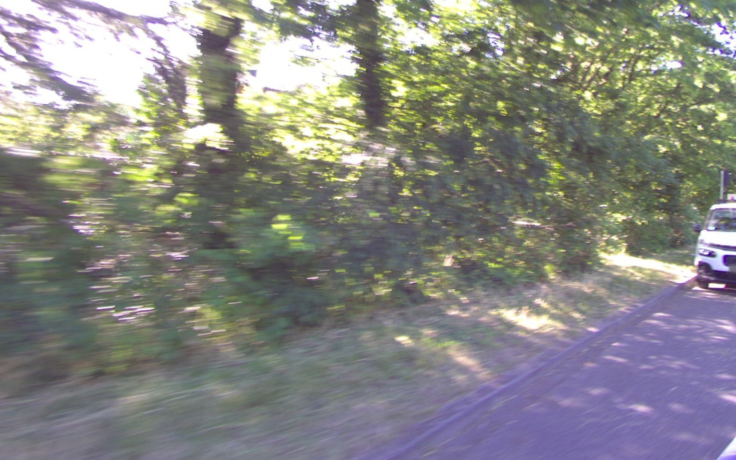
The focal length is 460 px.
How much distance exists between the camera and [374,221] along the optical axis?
4.60m

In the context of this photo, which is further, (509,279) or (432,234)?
(509,279)

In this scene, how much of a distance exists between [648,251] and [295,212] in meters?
12.5

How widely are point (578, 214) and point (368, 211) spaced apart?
567cm

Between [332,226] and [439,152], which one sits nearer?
[332,226]

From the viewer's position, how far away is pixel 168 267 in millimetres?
3855

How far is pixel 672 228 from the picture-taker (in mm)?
14675

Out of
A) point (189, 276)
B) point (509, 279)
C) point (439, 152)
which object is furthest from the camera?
point (509, 279)

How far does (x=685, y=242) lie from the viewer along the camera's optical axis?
16.7 metres

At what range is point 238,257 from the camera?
13.3 feet

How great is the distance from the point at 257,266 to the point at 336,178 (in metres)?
1.62

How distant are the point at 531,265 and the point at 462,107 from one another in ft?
9.20

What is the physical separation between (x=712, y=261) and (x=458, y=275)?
583cm

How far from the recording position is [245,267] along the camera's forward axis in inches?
171

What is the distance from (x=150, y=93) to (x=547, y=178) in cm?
692

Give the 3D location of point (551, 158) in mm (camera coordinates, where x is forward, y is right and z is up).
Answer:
(7821, 3152, 1190)

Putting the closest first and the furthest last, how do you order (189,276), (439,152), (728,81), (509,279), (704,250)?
(189,276), (439,152), (509,279), (704,250), (728,81)

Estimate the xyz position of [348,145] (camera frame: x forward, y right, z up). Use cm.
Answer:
(513, -22, 91)

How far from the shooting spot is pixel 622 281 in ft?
28.1

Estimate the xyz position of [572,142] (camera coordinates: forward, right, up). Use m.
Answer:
(7.08, 3.19, 1.32)

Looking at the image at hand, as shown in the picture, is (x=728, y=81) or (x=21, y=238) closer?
(x=21, y=238)

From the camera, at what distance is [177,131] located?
204 inches

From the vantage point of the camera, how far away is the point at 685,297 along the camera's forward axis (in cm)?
791
